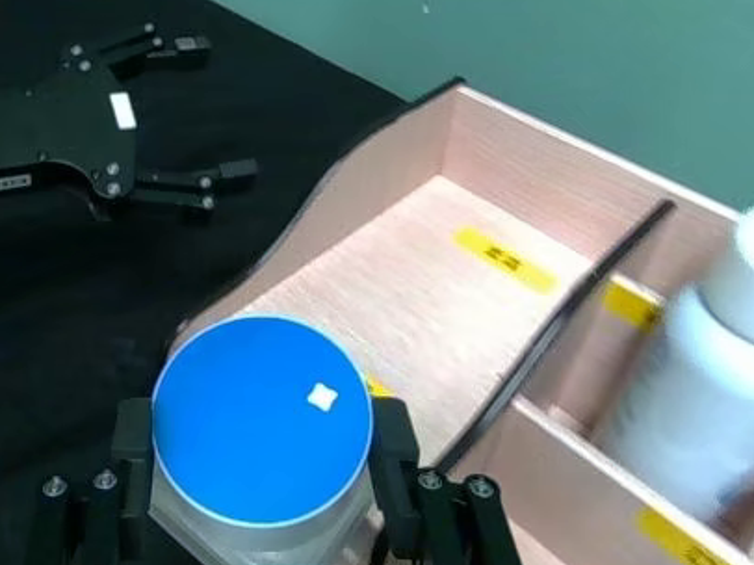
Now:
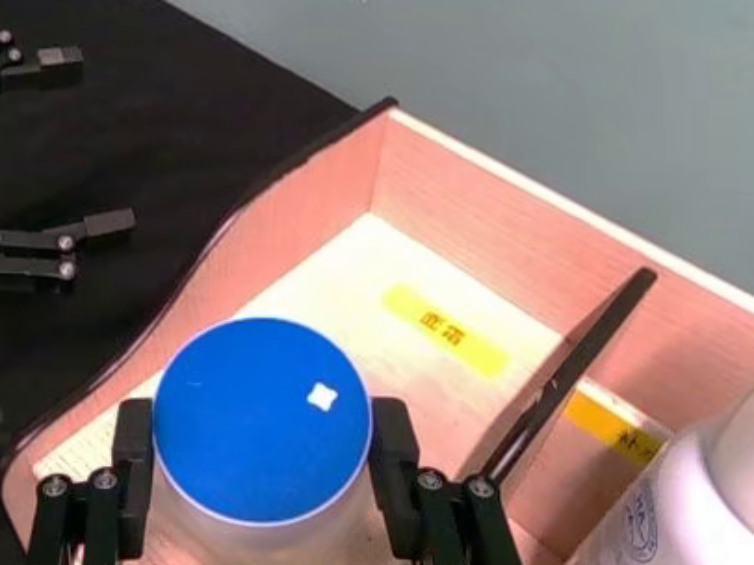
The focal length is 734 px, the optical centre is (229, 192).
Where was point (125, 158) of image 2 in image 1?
[217, 146]
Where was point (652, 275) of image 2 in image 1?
[672, 205]
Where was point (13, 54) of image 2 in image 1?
[156, 42]
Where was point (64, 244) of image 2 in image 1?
[204, 183]
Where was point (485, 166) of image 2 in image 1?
[537, 127]
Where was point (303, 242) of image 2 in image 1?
[388, 192]
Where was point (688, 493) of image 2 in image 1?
[686, 315]
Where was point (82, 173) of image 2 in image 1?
[182, 158]
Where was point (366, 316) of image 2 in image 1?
[440, 249]
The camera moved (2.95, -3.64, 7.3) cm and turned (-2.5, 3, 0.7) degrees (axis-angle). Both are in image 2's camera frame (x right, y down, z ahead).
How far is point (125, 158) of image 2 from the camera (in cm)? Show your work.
In image 1: (217, 146)
Lens distortion: small
Without the rotation = (217, 146) rotated by (2.5, -3, -0.7) degrees = (178, 114)
Shift in x = 178 - 125 = 53 px
Pixels from centre = 178 - 229 = -51 px
Depth = (focal length * move right - pixels from centre * move ahead) / shift = (734 * 2.95 - (-51) * 7.3) / 53 = (2165.3 - (-372.3)) / 53 = 2537.6 / 53 = 47.9 cm
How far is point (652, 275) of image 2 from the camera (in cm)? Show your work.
In image 1: (672, 205)
Lens distortion: small
Without the rotation = (672, 205) rotated by (2.5, -3, -0.7) degrees = (621, 168)
Shift in y = 168 - 275 = -107 px
Pixels from centre = 168 - 192 = -24 px
Depth = (focal length * move down - pixels from centre * move ahead) / shift = (734 * (-3.64) - (-24) * 7.3) / (-107) = (-2671.76 - (-175.2)) / (-107) = -2496.56 / (-107) = 23.3 cm
